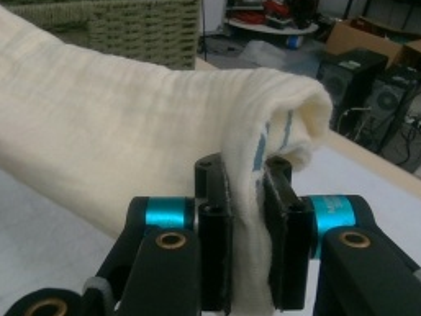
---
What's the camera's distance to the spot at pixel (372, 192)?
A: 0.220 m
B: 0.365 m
B
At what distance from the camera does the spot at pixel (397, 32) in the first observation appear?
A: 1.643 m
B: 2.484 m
B
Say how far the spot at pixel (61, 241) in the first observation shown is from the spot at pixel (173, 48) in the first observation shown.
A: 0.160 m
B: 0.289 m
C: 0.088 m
B
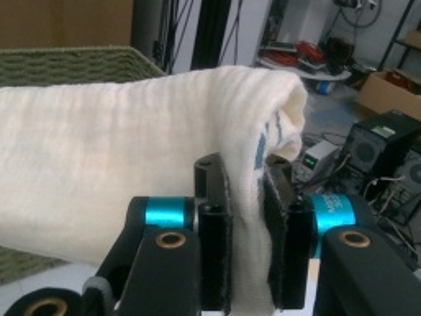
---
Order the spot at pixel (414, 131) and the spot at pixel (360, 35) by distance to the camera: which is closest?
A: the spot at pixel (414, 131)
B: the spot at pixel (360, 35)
A
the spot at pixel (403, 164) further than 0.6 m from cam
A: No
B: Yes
B
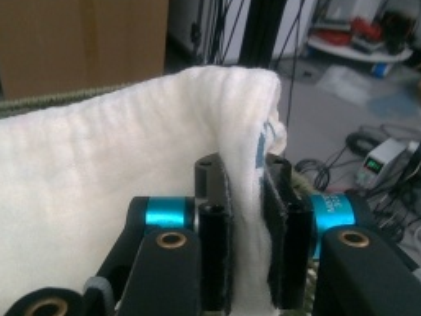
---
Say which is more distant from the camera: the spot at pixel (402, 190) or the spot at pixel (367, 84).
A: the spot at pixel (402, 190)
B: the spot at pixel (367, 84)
B
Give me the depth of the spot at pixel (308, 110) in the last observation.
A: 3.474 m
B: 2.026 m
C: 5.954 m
B
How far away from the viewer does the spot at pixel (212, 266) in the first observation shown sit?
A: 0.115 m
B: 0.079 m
B
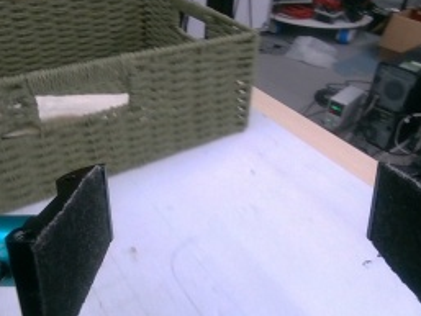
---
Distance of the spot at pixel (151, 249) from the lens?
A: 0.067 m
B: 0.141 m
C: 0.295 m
C
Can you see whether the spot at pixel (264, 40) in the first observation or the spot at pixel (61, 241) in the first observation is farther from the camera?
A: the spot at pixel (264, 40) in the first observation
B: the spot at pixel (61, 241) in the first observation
A
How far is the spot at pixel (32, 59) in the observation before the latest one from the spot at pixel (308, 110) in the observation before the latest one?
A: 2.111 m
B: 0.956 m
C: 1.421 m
C
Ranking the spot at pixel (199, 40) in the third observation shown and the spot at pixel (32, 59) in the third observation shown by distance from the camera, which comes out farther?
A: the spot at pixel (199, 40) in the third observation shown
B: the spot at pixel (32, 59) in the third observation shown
A
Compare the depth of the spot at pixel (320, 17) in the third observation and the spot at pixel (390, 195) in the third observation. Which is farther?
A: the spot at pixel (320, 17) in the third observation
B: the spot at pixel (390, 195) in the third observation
A
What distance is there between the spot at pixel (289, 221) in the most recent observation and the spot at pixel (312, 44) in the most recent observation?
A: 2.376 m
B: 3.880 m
A
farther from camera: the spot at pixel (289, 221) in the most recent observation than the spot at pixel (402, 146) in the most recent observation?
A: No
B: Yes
A
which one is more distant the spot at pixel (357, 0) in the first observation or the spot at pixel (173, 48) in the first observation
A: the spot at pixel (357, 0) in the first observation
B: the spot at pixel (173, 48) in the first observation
A
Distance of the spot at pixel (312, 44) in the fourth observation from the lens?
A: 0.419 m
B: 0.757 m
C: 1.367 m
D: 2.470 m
D
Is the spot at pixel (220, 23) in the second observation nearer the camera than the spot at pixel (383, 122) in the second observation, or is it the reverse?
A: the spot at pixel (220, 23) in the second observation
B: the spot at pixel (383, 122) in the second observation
A
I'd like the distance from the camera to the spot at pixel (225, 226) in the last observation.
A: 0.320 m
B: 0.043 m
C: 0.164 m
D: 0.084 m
A
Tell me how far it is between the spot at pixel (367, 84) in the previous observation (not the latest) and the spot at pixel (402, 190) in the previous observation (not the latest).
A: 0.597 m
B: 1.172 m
B
